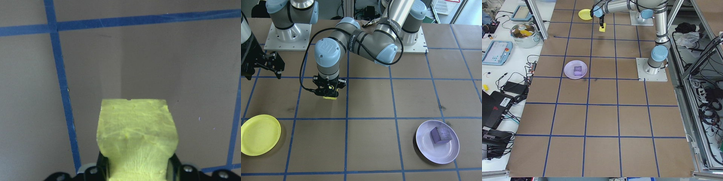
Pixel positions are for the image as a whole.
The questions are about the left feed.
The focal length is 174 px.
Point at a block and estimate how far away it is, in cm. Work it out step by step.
Pixel: (136, 135)
Edge pixels: (96, 139), (178, 139)
Span in pixels = 178 - 96 = 82 px
Physical span ≈ 5.9 cm
Distance from the camera = focal length × physical span / span in pixels = 174 × 5.9 / 82 = 12.5 cm
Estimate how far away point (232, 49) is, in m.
0.228
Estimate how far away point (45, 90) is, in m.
0.223
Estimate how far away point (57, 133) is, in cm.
24.3
